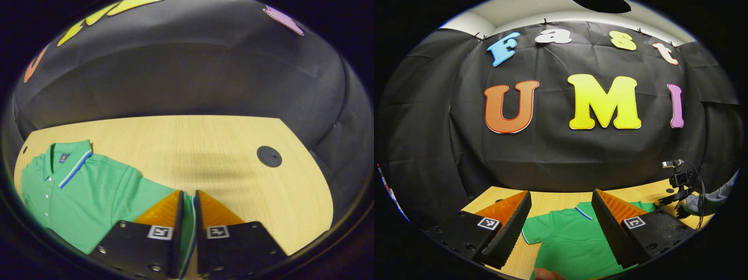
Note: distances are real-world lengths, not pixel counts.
> Between pixel (579,169) and pixel (550,80), what's the distance? Use a full sentence.
Going straight from pixel (579,169) to pixel (550,80) covers 512mm.
> How long would a straight line from the black cloth wall at (564,155) to pixel (618,125) be? Use a full sentence.
The distance from the black cloth wall at (564,155) to pixel (618,125) is 288mm.
> How far does the camera sit from the black cloth wall at (564,155)? Use a full sentence.
Relative to the camera, the black cloth wall at (564,155) sits at a depth of 538mm.
